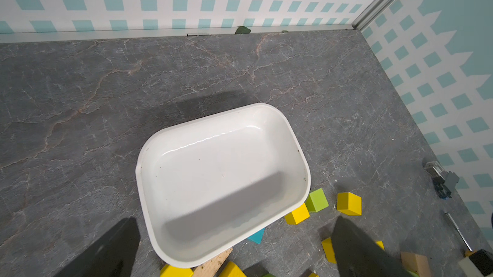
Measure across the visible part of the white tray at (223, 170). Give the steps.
Real size ~ 24.4 cm
Edge pixels: (143, 213), (299, 146)
Size in the image = sqrt((299 - 143)**2 + (213 - 146)**2) = 170 px
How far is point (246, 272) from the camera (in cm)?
30.2
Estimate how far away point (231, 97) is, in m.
0.414
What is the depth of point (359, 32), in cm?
65.4
